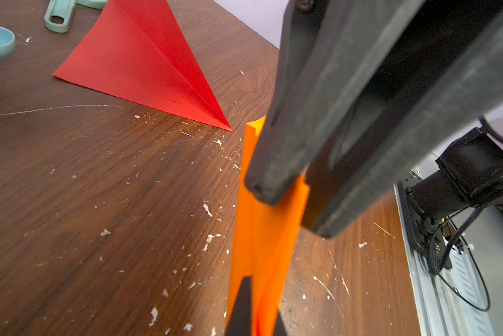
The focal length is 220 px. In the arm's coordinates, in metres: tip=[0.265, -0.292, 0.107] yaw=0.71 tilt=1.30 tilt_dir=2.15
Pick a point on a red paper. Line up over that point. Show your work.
Red paper: at (139, 57)
Going straight down, the gripper lands at: (252, 280)
Offset right in the picture ≈ -0.125 m
Offset up in the picture ≈ 0.256 m
Picture right, in the arm's axes = (cos(yaw), sin(yaw)) = (cos(0.71), sin(0.71)) = (0.758, 0.652)
Picture up, in the arm's axes = (-sin(yaw), cos(yaw)) = (-0.652, 0.758)
Move = offset right * picture right + offset up * picture up = -0.125 * (0.758, 0.652) + 0.256 * (-0.652, 0.758) = (-0.262, 0.113) m
New position = tip + move = (0.265, -0.292) + (-0.262, 0.113) = (0.003, -0.179) m
Distance to move = sqrt((-0.262)^2 + 0.113^2) = 0.285 m
Lined up to begin with (within 0.02 m)? 0.285 >= 0.02, so no
